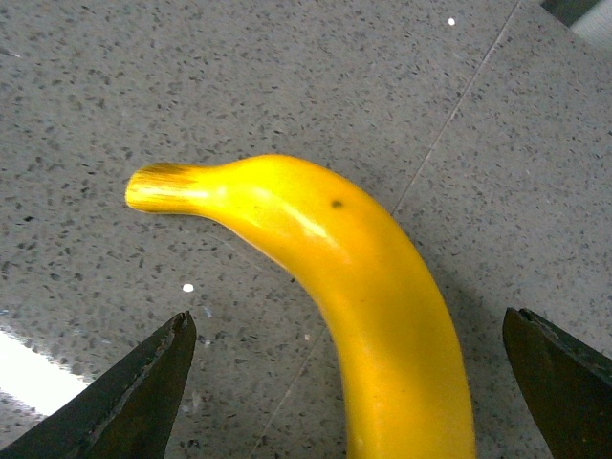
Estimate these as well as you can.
Operator: Given the banana at (382,287) and the point at (421,132), return the one closer to the camera. Answer in JSON.
Robot: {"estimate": "banana at (382,287)"}
Operator: Does the point at (538,142) lie beyond 34 centimetres of the camera? Answer in JSON.
Robot: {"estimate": false}
Operator: The point at (312,40) and the point at (19,210): which of them is farther from the lens? Answer in JSON.
Robot: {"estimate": "point at (312,40)"}
Operator: Depth-wise, which is further back, the point at (439,58) or the point at (423,301)? Answer in JSON.
Robot: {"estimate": "point at (439,58)"}
Operator: How long would a straight line from the banana at (382,287) to the point at (421,132) be (cm)? Answer in JSON.
Robot: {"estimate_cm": 9.3}
Operator: Find the depth of the point at (393,25). (Unit: cm) Answer in JSON.
Robot: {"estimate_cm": 18.4}
